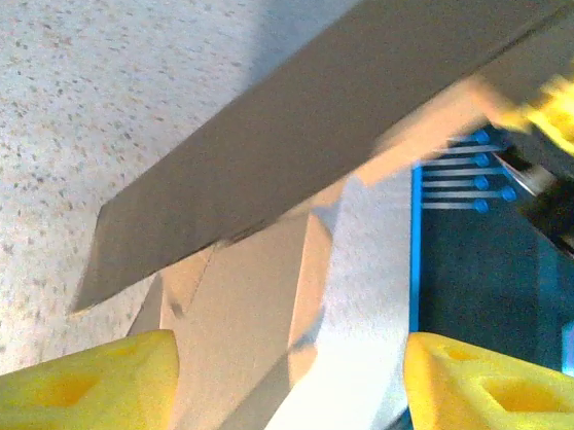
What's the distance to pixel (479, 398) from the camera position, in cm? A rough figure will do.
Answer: 6
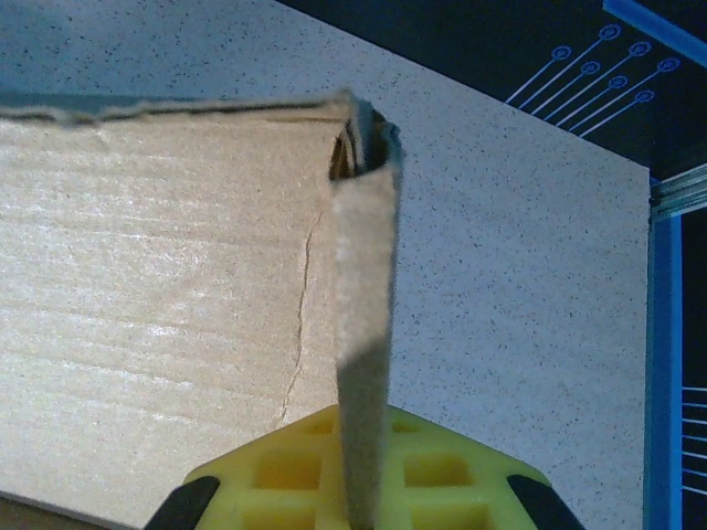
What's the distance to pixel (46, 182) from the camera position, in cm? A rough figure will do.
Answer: 17
